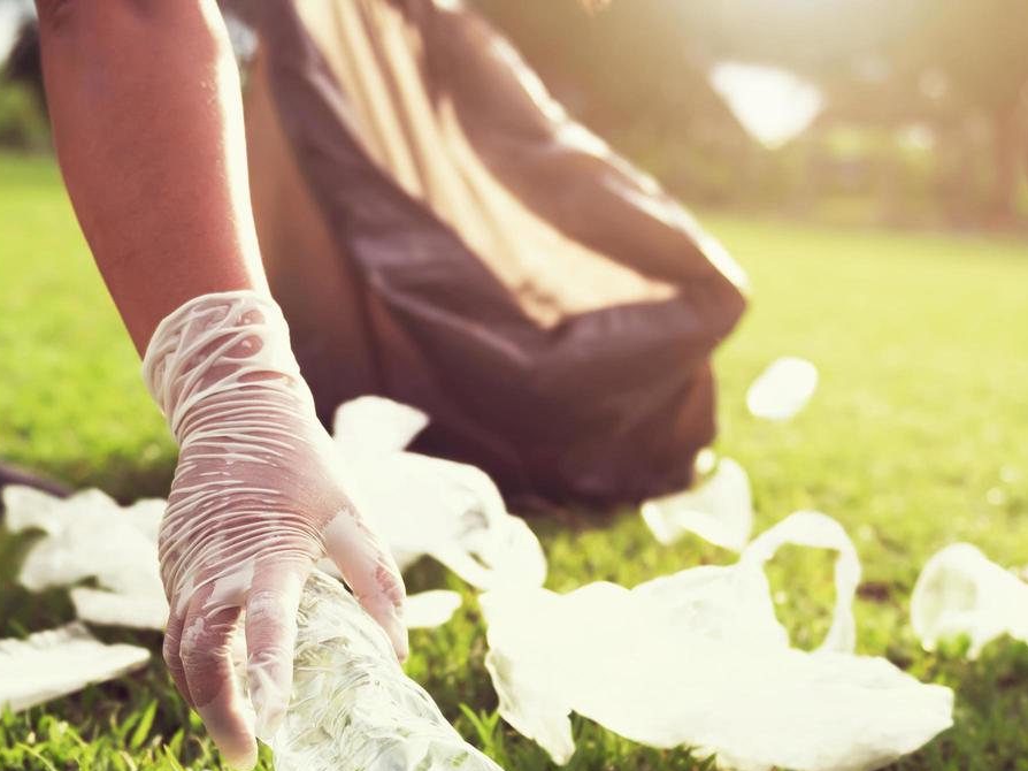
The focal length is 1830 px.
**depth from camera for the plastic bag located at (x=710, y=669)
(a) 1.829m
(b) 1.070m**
b

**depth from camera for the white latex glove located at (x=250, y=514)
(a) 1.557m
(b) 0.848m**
b

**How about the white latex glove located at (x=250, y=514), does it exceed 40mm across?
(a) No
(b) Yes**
b

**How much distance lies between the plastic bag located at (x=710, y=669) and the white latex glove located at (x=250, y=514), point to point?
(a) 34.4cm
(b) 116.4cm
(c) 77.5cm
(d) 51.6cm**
a

